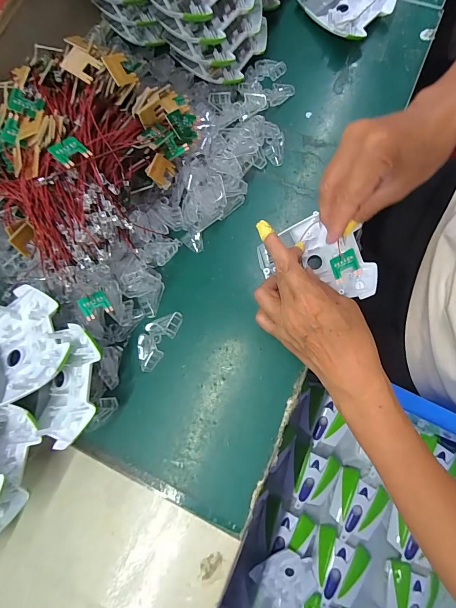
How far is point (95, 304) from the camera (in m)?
0.314
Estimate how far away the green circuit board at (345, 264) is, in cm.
27.3
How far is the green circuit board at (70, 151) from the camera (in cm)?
27.2
